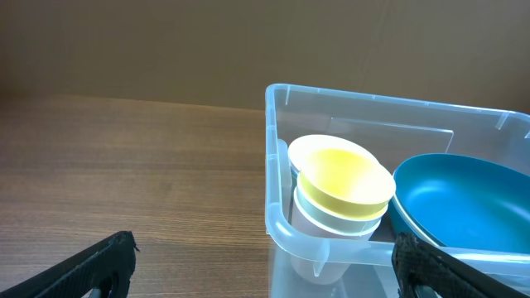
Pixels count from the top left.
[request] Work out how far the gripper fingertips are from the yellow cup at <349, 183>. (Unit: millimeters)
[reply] around 147 mm
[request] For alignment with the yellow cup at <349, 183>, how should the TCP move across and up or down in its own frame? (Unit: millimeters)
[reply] right 70 mm and down 52 mm
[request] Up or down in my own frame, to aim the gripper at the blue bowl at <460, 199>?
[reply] down
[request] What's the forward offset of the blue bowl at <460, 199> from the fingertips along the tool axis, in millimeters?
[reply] around 225 mm
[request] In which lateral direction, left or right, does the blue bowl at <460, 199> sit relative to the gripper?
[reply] right
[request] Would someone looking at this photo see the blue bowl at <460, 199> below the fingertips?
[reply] no
